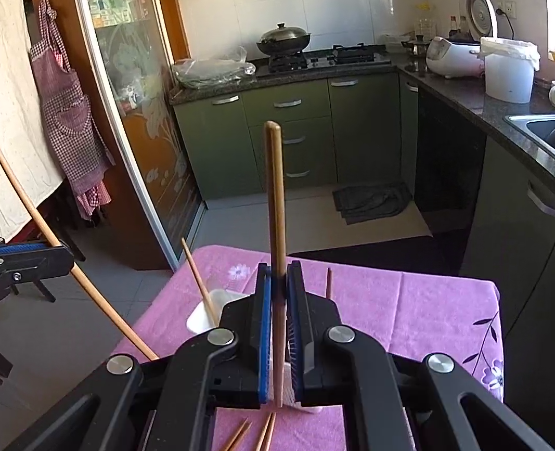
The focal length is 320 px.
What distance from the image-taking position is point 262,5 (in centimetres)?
174.4

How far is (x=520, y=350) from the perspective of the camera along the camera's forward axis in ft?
2.25

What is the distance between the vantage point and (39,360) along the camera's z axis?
1.25 m

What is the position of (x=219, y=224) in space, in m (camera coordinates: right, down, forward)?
(-0.362, -0.004, 1.976)

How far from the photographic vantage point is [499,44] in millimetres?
780

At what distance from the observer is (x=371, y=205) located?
185.8cm

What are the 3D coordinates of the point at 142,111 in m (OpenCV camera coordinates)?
(-0.657, -0.541, 1.382)

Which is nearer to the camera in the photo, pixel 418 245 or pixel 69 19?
pixel 69 19

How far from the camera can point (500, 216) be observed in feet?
2.63

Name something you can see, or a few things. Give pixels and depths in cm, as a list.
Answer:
- darker wooden chopstick [275,192]: 10.8 cm
- pink flowered cloth [422,312]: 45.0 cm

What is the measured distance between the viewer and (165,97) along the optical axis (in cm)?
163.2

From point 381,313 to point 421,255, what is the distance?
3.734 ft

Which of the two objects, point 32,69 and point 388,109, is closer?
point 32,69

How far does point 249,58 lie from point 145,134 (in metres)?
0.98

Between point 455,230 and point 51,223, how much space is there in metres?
2.20

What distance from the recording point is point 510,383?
0.73 meters

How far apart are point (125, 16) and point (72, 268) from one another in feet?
5.08

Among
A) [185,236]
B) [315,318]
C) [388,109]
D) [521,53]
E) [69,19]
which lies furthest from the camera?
[185,236]
